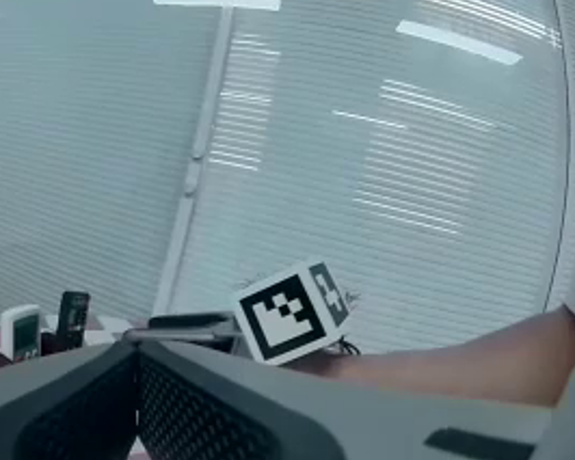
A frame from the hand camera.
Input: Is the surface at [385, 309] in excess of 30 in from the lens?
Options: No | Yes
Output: Yes
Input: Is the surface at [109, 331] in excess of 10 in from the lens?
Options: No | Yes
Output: Yes
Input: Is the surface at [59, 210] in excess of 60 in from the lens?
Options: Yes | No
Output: No
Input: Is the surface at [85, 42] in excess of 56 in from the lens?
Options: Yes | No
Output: No
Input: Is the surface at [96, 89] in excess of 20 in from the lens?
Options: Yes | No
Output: Yes
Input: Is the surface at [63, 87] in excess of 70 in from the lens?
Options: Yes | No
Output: No
